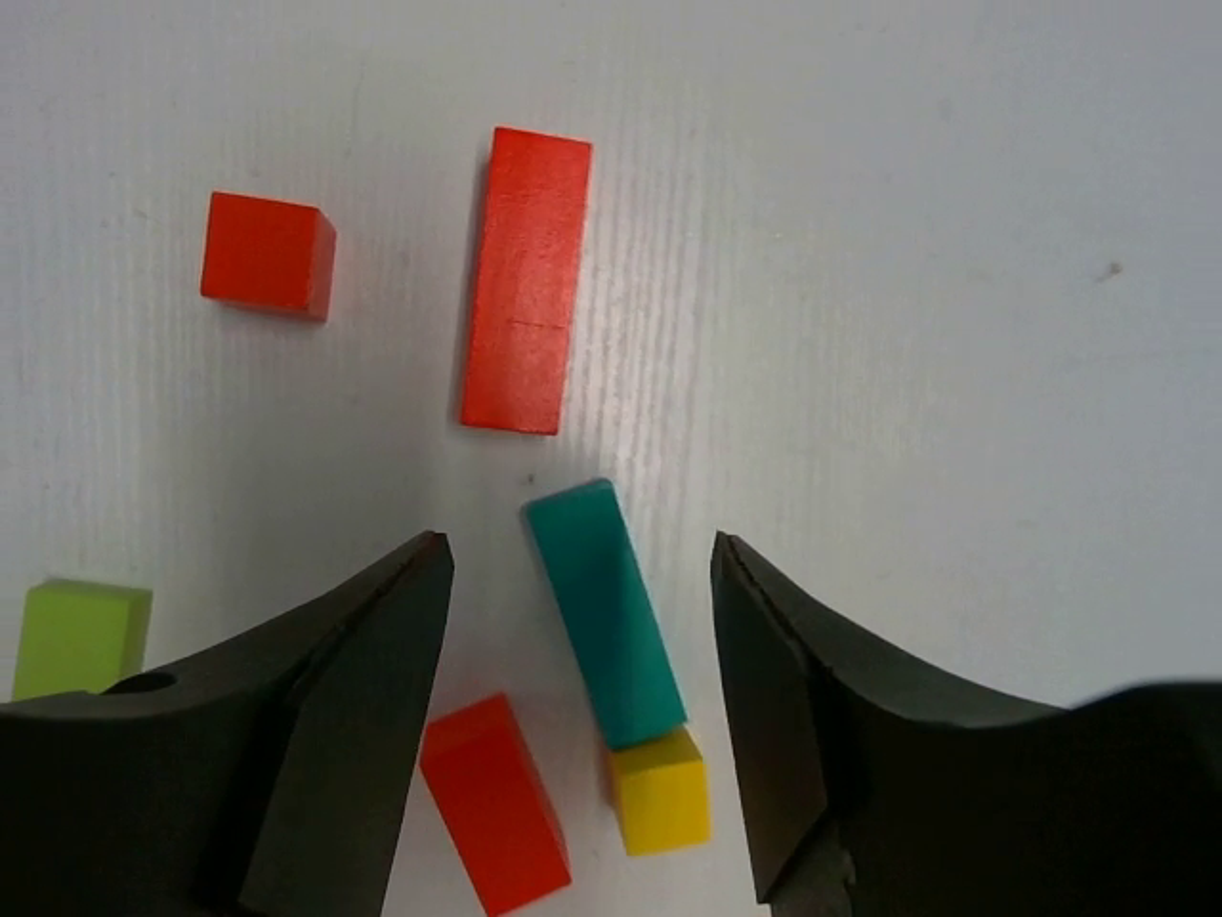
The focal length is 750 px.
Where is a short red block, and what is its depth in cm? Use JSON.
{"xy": [491, 803], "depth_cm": 19.9}
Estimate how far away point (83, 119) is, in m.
0.190
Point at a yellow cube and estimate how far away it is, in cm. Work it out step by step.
Position in the image: (659, 789)
Edges: (648, 742), (676, 849)
Size in the image = √((676 − 648)² + (849 − 742)²) = 111 px
Physical size ≈ 3.0 cm
Distance = focal length × physical size ÷ size in the image = 750 × 3.0 ÷ 111 = 20.3 cm
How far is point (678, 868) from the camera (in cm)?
23.4
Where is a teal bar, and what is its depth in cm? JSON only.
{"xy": [606, 610], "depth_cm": 21.1}
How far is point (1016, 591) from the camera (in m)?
0.245
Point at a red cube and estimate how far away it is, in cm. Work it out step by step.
Position in the image: (266, 253)
Edges: (260, 312), (277, 199)
Size in the image = √((277 − 260)² + (312 − 199)²) = 114 px
Physical size ≈ 2.7 cm
Distance = focal length × physical size ÷ size in the image = 750 × 2.7 ÷ 114 = 17.8 cm
